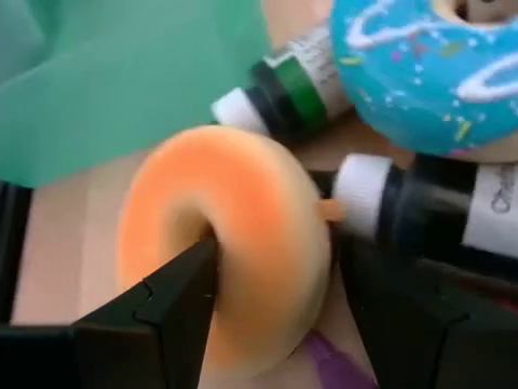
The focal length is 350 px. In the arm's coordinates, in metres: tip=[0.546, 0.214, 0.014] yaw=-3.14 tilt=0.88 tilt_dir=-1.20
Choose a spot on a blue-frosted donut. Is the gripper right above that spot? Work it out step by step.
Blue-frosted donut: at (453, 82)
Where the gripper would land: (283, 252)
Offset right in the picture ≈ 0.052 m
Offset up in the picture ≈ 0.026 m
Picture right, in the arm's axes = (cos(yaw), sin(yaw)) = (cos(-3.14), sin(-3.14)) = (-1.000, -0.002)
Picture up, in the arm's axes = (-sin(yaw), cos(yaw)) = (0.002, -1.000)
Move = offset right × picture right + offset up × picture up = 0.052 × (-1.000, -0.002) + 0.026 × (0.002, -1.000) = (-0.052, -0.026) m
New position = tip + move = (0.546, 0.214) + (-0.052, -0.026) = (0.494, 0.188) m
Distance to move = √((-0.052)² + (-0.026)²) = 0.058 m
Lined up (within 0.02 m)? 0.058 ≥ 0.02, so no
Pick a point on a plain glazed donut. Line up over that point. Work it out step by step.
Plain glazed donut: at (221, 179)
Where the gripper would land: (283, 252)
Offset right in the picture ≈ -0.009 m
Offset up in the picture ≈ 0.015 m
Picture right, in the arm's axes = (cos(yaw), sin(yaw)) = (cos(-3.14), sin(-3.14)) = (-1.000, -0.002)
Picture up, in the arm's axes = (-sin(yaw), cos(yaw)) = (0.002, -1.000)
Move = offset right × picture right + offset up × picture up = -0.009 × (-1.000, -0.002) + 0.015 × (0.002, -1.000) = (0.009, -0.015) m
New position = tip + move = (0.546, 0.214) + (0.009, -0.015) = (0.555, 0.199) m
Distance to move = √(0.009² + (-0.015)²) = 0.017 m
Already lined up (within 0.02 m)? 0.017 < 0.02, so yes
